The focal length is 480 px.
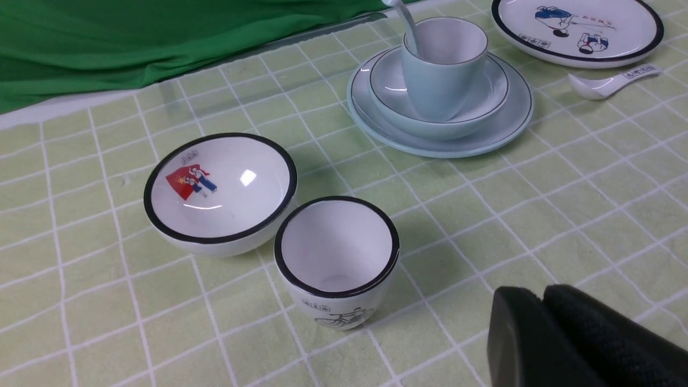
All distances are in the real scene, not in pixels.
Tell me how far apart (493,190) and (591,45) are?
9.99 inches

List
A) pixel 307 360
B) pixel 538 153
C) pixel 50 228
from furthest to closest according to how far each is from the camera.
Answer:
pixel 538 153, pixel 50 228, pixel 307 360

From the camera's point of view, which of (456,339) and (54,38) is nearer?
(456,339)

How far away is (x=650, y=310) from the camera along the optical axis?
343 mm

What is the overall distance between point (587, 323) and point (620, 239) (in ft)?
1.088

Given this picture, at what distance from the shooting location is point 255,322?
341 mm

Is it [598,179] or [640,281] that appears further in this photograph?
[598,179]

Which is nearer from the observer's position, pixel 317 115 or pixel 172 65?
pixel 317 115

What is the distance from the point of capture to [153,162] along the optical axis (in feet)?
1.467

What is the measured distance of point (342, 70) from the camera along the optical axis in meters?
0.530

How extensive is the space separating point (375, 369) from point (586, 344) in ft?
0.800

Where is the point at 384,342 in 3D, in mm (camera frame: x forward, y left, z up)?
(331, -26, -98)

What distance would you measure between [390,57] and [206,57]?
0.681ft

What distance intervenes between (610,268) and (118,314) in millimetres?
362

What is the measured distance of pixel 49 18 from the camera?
1.553ft

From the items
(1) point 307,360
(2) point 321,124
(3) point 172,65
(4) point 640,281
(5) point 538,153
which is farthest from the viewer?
(3) point 172,65

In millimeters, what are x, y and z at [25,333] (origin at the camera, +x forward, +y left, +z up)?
(339, 223, -94)

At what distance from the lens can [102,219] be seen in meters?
0.404

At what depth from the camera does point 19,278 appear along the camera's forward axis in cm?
36.9

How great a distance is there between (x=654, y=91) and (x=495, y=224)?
0.258 meters

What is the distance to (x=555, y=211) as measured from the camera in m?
0.402

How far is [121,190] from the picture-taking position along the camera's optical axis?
1.394 ft

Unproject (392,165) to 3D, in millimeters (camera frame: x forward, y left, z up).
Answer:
(437, -42, 31)
